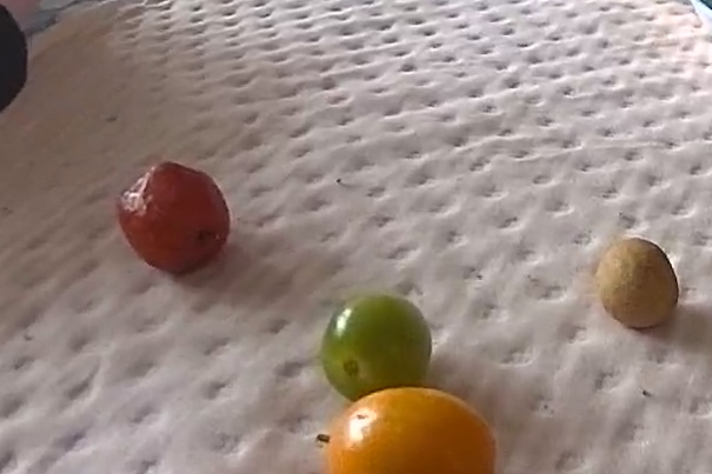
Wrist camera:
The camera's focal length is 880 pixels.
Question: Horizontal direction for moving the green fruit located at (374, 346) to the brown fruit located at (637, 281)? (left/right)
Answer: right

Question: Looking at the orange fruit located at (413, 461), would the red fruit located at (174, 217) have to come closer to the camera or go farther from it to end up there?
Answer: closer

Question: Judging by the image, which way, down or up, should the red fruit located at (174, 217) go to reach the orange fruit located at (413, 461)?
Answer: down

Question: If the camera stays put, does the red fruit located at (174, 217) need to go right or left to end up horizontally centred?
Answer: right

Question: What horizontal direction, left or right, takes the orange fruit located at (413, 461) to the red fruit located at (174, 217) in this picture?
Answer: left

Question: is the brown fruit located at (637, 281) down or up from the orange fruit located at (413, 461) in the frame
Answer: up

